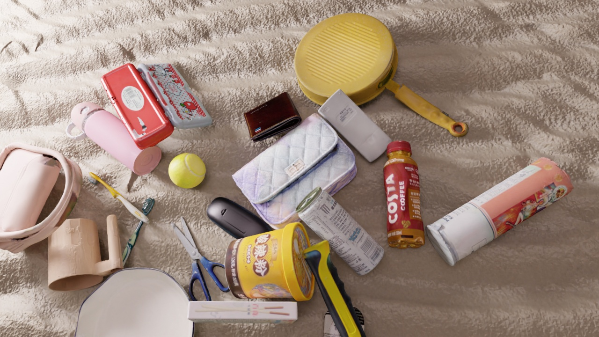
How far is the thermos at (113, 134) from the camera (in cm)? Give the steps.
Opposite edges: (70, 113), (159, 162)
Real size across the line of sight ≈ 19.6 cm
Apparent size = √((159 - 70)² + (162 - 113)²) = 102 px
Focal length ≈ 430 px
Depth = focal length × real size / apparent size = 430 × 19.6 / 102 = 82.6 cm
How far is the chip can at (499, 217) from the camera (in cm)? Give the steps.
Opposite edges: (435, 248), (562, 169)
Real size across the line of sight ≈ 23.1 cm
Apparent size = √((562 - 435)² + (248 - 169)²) = 150 px
Depth = focal length × real size / apparent size = 430 × 23.1 / 150 = 66.2 cm
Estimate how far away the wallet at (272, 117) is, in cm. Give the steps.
Opposite edges: (248, 131), (295, 106)
Real size across the line of sight ≈ 9.7 cm
Apparent size = √((295 - 248)² + (131 - 106)²) = 53 px
Depth = focal length × real size / apparent size = 430 × 9.7 / 53 = 78.7 cm
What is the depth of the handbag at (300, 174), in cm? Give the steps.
Opposite edges: (253, 207), (341, 140)
Real size across the line of sight ≈ 19.1 cm
Apparent size = √((341 - 253)² + (207 - 140)²) = 111 px
Depth = focal length × real size / apparent size = 430 × 19.1 / 111 = 74.0 cm
